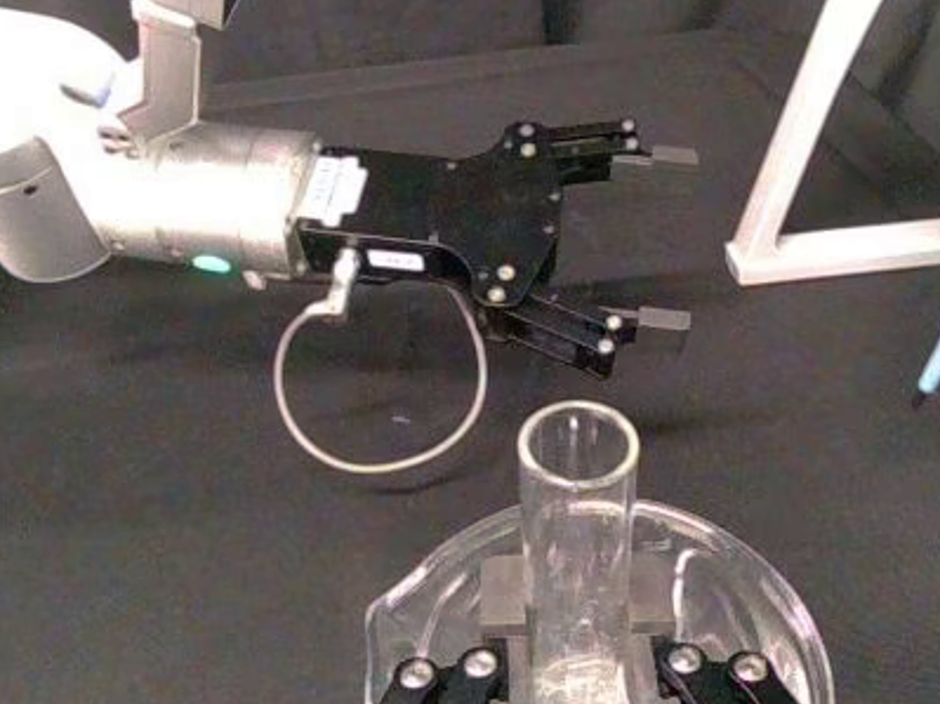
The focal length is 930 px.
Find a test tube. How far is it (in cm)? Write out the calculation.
Pixel: (580, 448)
Opposite edges: (526, 586), (627, 586)
Span in the image = 627 - 526 = 101 px
Real span: about 1.5 cm
Depth = focal length * real span / span in the image = 930 * 1.5 / 101 = 13.8 cm
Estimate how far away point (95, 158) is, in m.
0.343
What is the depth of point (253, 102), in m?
0.726
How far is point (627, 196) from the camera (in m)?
0.574
